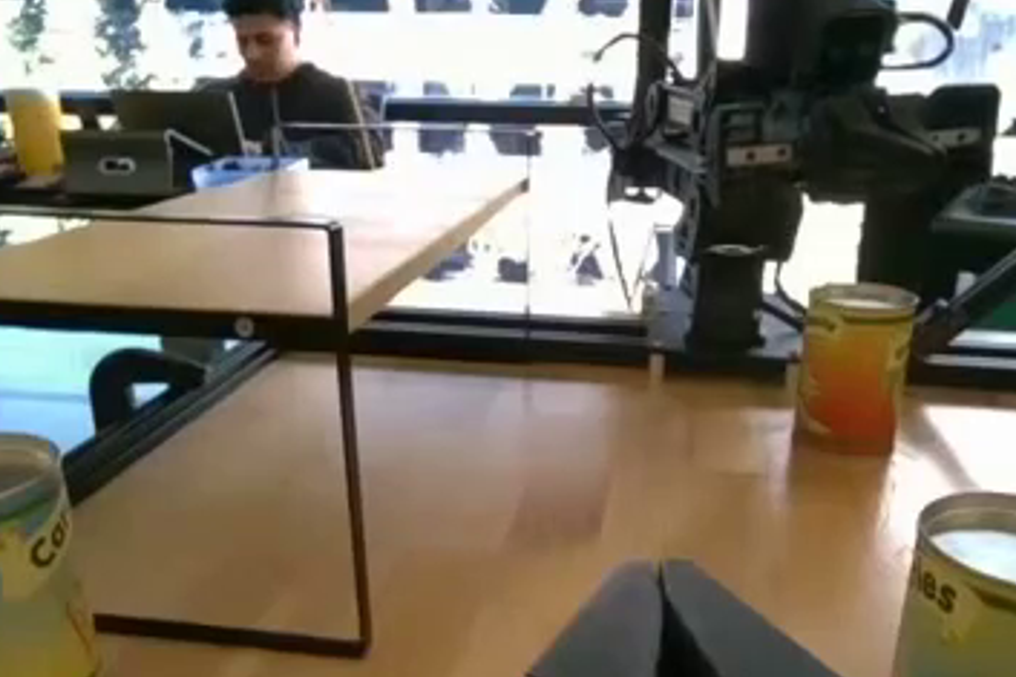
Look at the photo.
the yellow can near [859, 315] camera depth:
56.5 centimeters.
the yellow can near [859, 315] estimated length:
10.6 centimeters.
object width the yellow can near [859, 315]:
6.2 centimeters.
